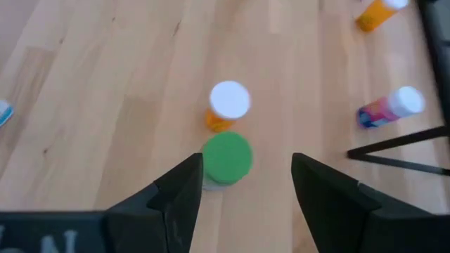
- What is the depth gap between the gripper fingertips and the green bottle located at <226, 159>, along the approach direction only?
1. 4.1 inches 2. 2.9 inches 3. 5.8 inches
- 2
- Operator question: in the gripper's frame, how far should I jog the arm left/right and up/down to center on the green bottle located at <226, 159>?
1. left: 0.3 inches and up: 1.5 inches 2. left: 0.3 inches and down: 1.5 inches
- 2
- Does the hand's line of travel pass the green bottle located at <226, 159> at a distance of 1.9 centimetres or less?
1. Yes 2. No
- 2
